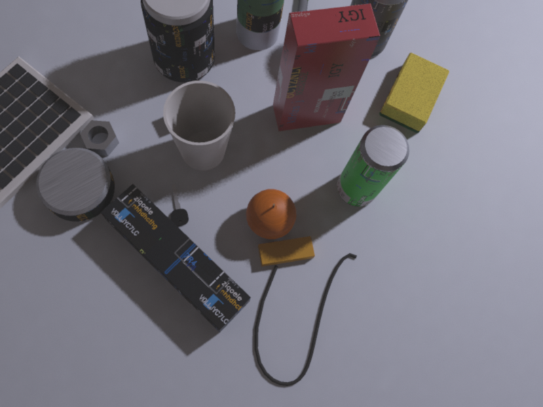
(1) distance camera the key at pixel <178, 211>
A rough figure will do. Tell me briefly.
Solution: I'd estimate 0.66 m.
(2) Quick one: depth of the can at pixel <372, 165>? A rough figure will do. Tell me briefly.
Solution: 0.56 m, roughly.
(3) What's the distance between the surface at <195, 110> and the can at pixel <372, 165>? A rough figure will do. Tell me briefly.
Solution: approx 0.23 m
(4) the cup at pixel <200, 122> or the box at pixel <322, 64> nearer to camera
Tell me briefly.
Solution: The box, I think.
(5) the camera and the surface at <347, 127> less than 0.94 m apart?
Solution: yes
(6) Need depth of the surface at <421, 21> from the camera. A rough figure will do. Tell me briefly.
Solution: It's 0.78 m away.
